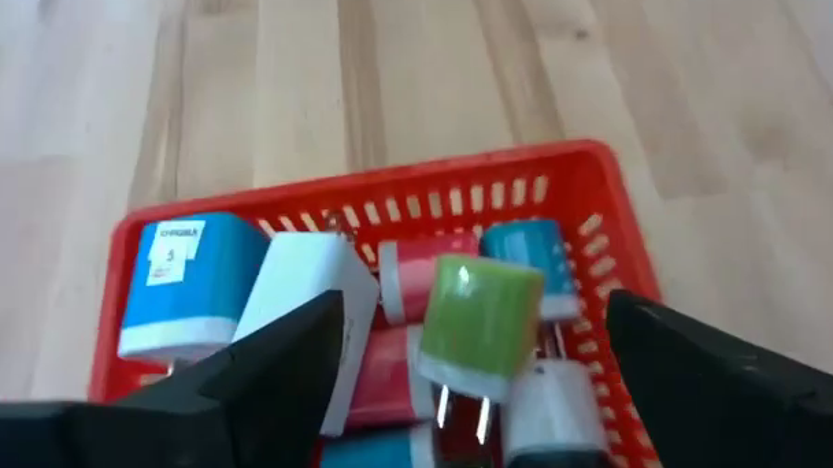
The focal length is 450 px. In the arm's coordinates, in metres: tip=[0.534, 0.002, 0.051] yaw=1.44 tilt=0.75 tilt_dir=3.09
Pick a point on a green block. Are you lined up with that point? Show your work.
Green block: at (474, 320)
Going straight down, the gripper lands at: (479, 307)
Error right in the picture ≈ -0.001 m
Error up in the picture ≈ -0.003 m
Picture right, in the arm's axes = (cos(yaw), sin(yaw)) = (cos(1.44), sin(1.44)) = (0.130, 0.991)
Picture up, in the arm's axes = (-sin(yaw), cos(yaw)) = (-0.991, 0.130)
Move = error right × picture right + error up × picture up = -0.001 × (0.130, 0.991) + (-0.003) × (-0.991, 0.130) = (0.003, -0.001) m
Target = tip + move = (0.534, 0.002) + (0.003, -0.001) = (0.537, 0.001) m
Distance to move = √(0.003² + (-0.001)²) = 0.003 m
Lined up (within 0.02 m)? 0.003 < 0.02, so yes
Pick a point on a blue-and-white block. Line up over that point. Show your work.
Blue-and-white block: at (181, 288)
Going straight down, the gripper lands at: (479, 307)
Error right in the picture ≈ -0.075 m
Error up in the picture ≈ 0.005 m
Picture right, in the arm's axes = (cos(yaw), sin(yaw)) = (cos(1.44), sin(1.44)) = (0.130, 0.991)
Picture up, in the arm's axes = (-sin(yaw), cos(yaw)) = (-0.991, 0.130)
Move = error right × picture right + error up × picture up = -0.075 × (0.130, 0.991) + 0.005 × (-0.991, 0.130) = (-0.015, -0.074) m
Target = tip + move = (0.534, 0.002) + (-0.015, -0.074) = (0.519, -0.072) m
Distance to move = √((-0.015)² + (-0.074)²) = 0.076 m
Lined up to begin with (within 0.02 m)? 0.076 ≥ 0.02, so no
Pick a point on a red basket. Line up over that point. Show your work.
Red basket: at (598, 197)
Going straight down, the gripper lands at: (479, 307)
Error right in the picture ≈ 0.037 m
Error up in the picture ≈ 0.034 m
Picture right, in the arm's axes = (cos(yaw), sin(yaw)) = (cos(1.44), sin(1.44)) = (0.130, 0.991)
Picture up, in the arm's axes = (-sin(yaw), cos(yaw)) = (-0.991, 0.130)
Move = error right × picture right + error up × picture up = 0.037 × (0.130, 0.991) + 0.034 × (-0.991, 0.130) = (-0.029, 0.041) m
Target = tip + move = (0.534, 0.002) + (-0.029, 0.041) = (0.505, 0.043) m
Distance to move = √((-0.029)² + 0.041²) = 0.050 m
Lined up to begin with (within 0.02 m)? 0.050 ≥ 0.02, so no
